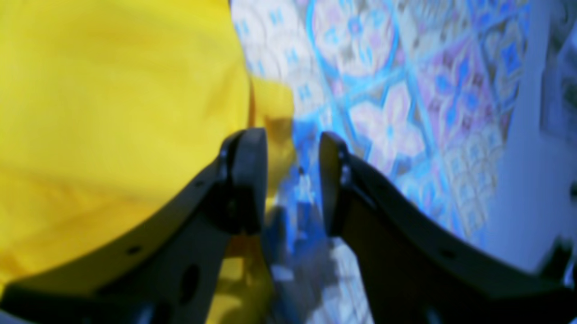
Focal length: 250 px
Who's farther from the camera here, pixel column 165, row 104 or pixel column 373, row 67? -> Pixel column 373, row 67 is farther.
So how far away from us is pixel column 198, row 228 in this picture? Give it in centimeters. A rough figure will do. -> I'd estimate 7 centimetres.
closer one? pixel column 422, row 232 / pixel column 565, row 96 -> Pixel column 422, row 232, it seems.
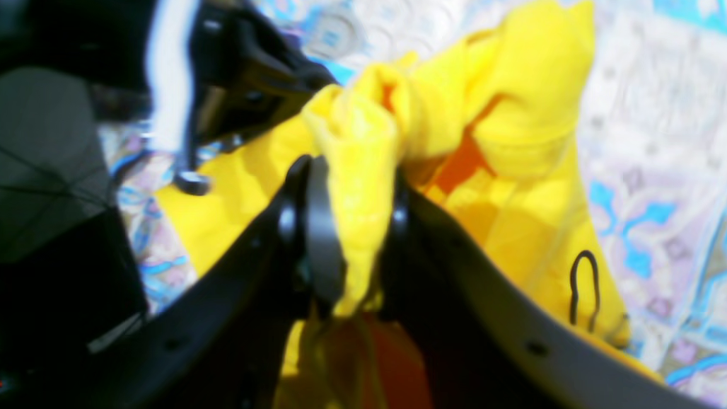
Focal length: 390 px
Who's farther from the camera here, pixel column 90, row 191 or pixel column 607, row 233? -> Pixel column 90, row 191 is farther.
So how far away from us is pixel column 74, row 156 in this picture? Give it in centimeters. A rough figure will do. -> I'd estimate 107 centimetres.
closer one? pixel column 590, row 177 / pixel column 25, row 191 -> Pixel column 590, row 177, it seems.
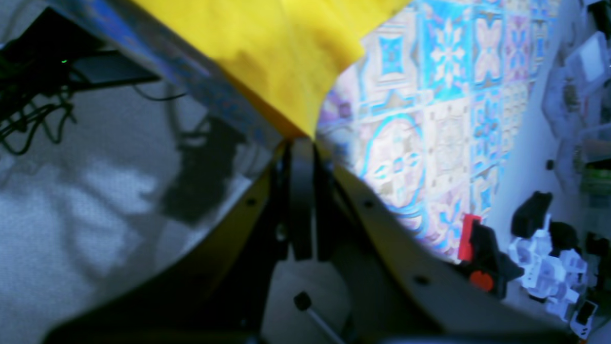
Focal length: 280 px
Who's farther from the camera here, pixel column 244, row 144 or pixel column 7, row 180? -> Pixel column 244, row 144 is farther.
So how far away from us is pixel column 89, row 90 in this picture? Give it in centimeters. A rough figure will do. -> I'd estimate 69 centimetres.
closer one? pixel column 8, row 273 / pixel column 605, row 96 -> Pixel column 8, row 273, it seems.
